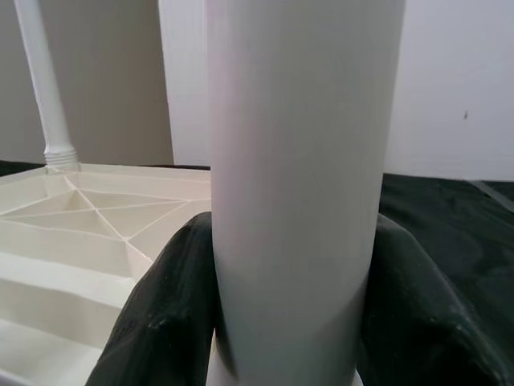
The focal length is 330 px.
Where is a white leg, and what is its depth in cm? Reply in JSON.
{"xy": [302, 71], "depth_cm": 5.4}
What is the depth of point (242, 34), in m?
0.056
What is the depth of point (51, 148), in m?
0.518
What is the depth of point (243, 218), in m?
0.061
